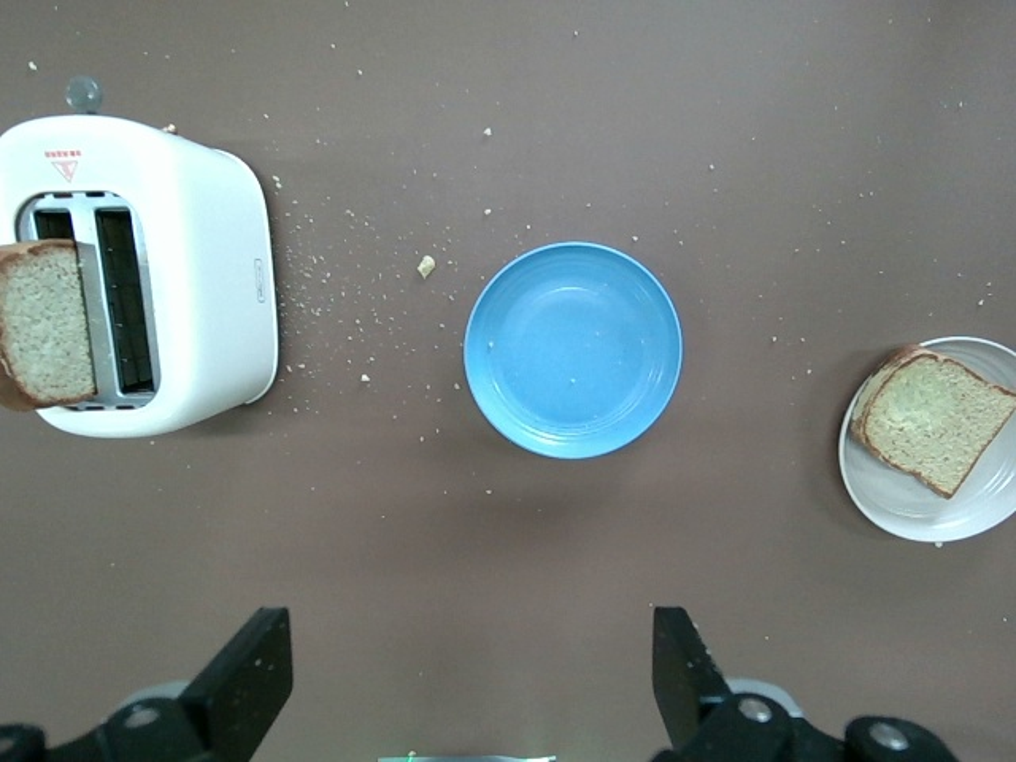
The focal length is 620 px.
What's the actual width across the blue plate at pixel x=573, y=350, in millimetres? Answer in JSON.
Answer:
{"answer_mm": 198}
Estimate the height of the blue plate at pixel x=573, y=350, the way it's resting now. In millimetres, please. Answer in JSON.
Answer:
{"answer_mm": 20}
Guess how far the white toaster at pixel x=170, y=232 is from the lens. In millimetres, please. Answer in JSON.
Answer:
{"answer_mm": 417}
